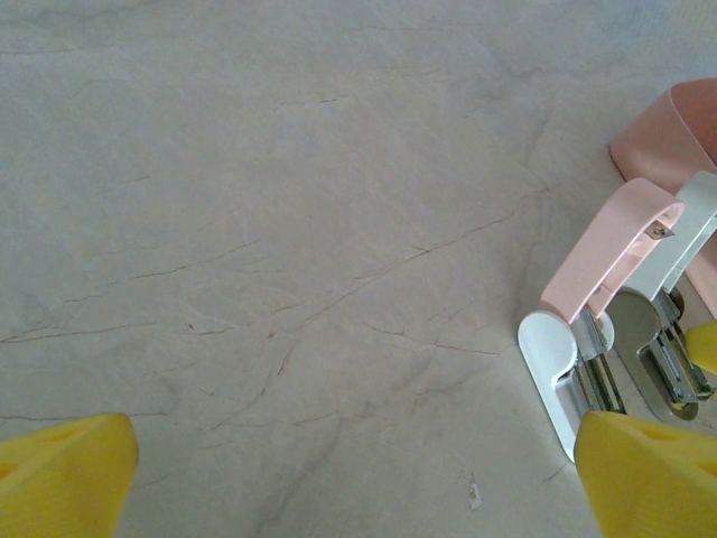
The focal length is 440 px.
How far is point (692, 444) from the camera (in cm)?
7.3
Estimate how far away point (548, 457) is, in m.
0.169
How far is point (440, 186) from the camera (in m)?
0.203
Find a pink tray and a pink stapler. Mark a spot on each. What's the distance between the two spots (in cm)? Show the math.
Pink tray: at (668, 145), depth ≈ 24.2 cm
Pink stapler: at (566, 336), depth ≈ 16.4 cm
Offset in the image plane ≈ 13.4 cm
Depth offset = 24.2 − 16.4 = 7.8 cm
Total distance = √(offset in the image plane² + depth offset²) = √(13.4² + 7.8²) = 15.5 cm
